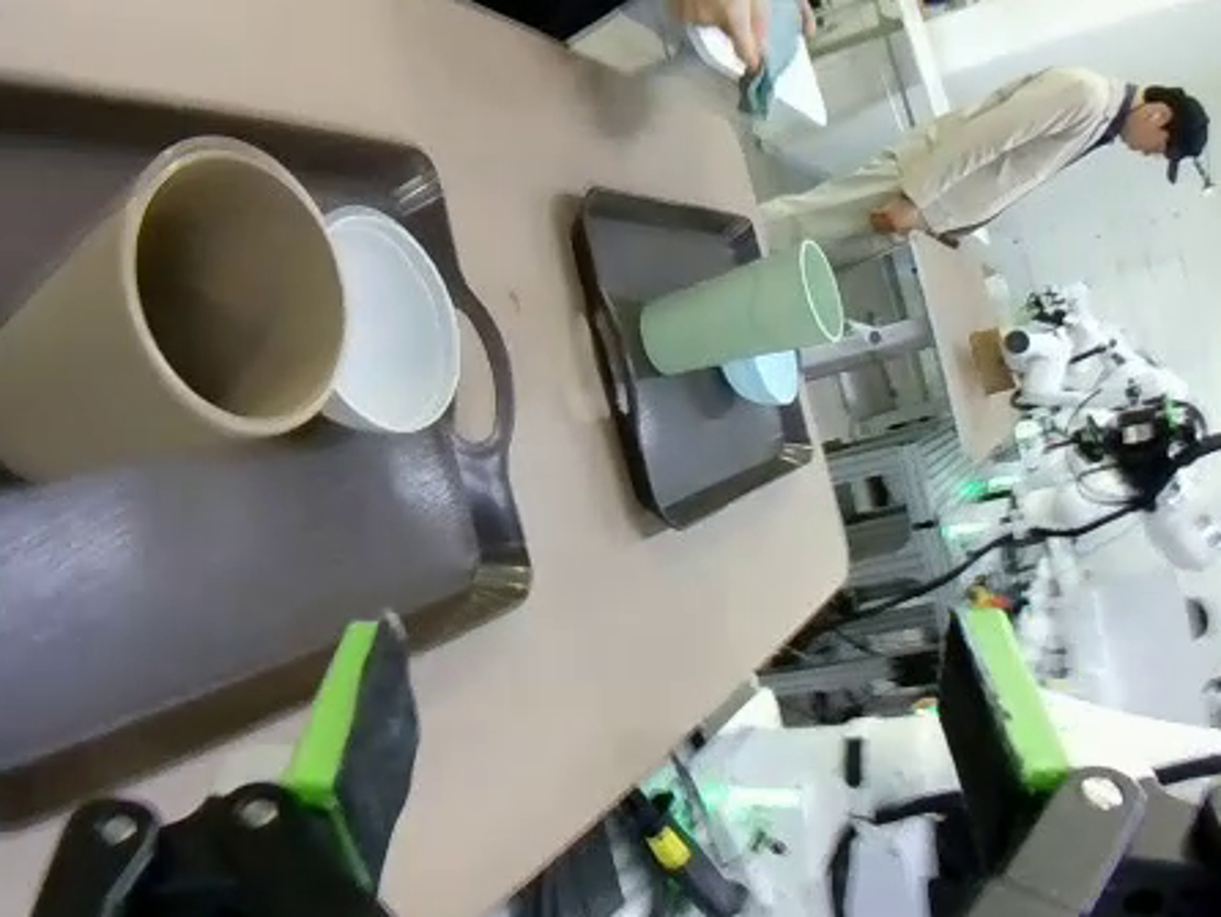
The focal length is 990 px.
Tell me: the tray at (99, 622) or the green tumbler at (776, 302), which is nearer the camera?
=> The tray is closest.
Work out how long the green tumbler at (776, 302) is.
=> I'd say 16.5 cm.
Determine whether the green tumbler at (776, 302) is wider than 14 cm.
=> no
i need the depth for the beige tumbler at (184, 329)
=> Maybe 32.5 cm.
